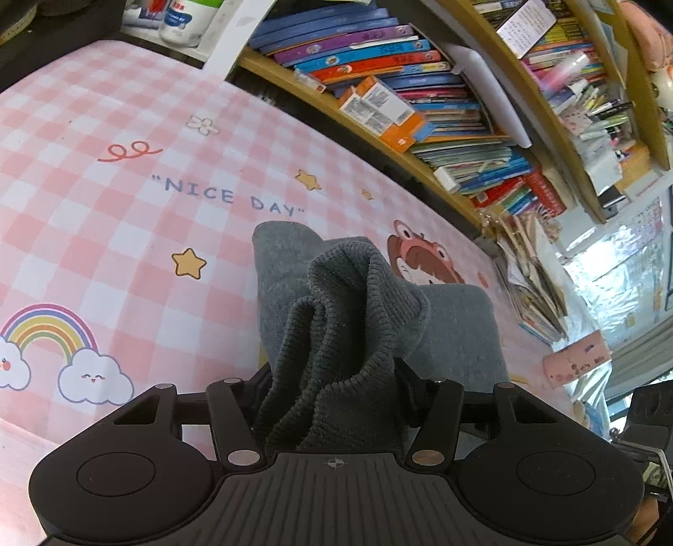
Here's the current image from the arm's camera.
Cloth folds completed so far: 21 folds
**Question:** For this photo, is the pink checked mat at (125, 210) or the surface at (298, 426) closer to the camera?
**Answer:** The surface at (298, 426).

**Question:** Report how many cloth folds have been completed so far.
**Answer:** 21 folds

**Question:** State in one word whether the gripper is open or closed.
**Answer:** Open

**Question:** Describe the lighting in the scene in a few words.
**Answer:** Bright, with daylight from a window

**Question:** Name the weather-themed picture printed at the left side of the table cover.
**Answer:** A rainbow with clouds

